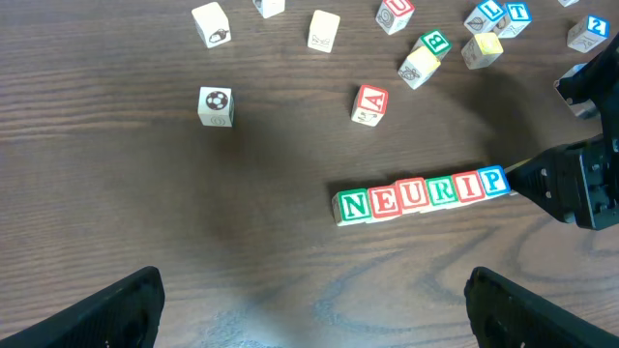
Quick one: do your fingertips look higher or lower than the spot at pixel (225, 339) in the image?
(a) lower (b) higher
(b)
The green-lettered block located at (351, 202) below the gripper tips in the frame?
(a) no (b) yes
(a)
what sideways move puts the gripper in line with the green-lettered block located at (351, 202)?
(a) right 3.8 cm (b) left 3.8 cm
(a)
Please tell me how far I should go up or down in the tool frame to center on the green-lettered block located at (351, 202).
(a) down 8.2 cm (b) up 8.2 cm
(a)
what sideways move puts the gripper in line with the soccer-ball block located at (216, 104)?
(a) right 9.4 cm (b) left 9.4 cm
(b)
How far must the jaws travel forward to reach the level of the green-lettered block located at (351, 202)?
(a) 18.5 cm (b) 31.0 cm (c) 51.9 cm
(a)
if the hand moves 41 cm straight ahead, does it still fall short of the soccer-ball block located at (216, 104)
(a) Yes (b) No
(b)
